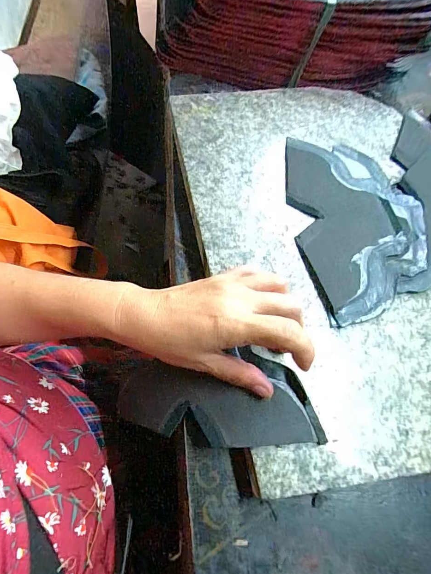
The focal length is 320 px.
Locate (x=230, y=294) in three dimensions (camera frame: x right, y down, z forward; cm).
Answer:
(0.5, 0.6, 24.1)

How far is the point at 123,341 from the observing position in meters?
0.243

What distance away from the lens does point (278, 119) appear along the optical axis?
0.395 metres

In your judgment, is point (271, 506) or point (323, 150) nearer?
point (271, 506)

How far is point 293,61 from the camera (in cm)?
41.6

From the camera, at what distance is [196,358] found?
23.2cm

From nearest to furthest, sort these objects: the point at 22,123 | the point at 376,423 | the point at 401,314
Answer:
the point at 376,423 < the point at 401,314 < the point at 22,123

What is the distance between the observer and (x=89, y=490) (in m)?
0.267

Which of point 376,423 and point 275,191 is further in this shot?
point 275,191

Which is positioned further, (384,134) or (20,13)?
(20,13)

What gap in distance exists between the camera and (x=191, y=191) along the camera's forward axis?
0.329m

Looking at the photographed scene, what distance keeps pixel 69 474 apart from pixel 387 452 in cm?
25.5

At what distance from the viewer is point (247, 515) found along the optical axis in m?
0.239

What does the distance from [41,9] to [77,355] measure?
117.2cm

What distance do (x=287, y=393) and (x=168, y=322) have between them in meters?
0.109

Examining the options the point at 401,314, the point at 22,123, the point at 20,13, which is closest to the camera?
the point at 401,314

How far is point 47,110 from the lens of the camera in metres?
0.583

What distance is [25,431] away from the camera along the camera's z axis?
0.258m

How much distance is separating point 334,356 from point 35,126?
0.629m

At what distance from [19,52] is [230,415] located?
3.084 feet

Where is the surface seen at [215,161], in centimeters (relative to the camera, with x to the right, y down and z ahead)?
(-0.8, -13.0, 34.7)

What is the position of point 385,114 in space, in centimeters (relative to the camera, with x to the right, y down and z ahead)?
(18.4, -19.9, 43.1)

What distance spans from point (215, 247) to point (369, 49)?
1.027ft
